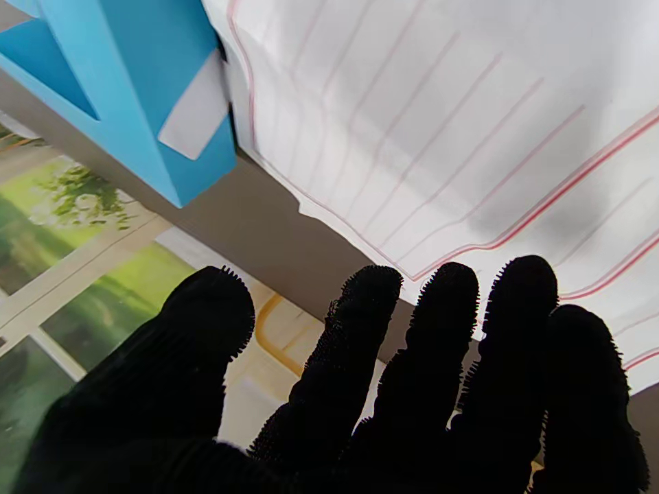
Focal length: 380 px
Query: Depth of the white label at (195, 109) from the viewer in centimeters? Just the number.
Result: 22.9
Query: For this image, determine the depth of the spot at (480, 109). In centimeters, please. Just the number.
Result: 13.6
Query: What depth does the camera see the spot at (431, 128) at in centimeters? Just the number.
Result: 15.5
